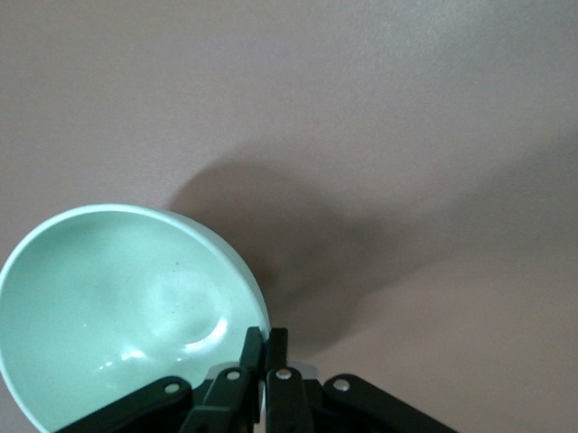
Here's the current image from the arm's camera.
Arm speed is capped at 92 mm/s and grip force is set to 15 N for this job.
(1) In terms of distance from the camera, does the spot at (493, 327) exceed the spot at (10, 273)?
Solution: Yes
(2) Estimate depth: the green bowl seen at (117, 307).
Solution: ~18.4 cm
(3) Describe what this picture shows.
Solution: A black gripper is at the edge of a shiny, pale green bowl, with a soft shadow falling across a plain greyish surface.
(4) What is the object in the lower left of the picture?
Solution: It is a pale green bowl.
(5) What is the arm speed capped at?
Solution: 92 mm/s
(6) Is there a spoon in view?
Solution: No, there isn't.
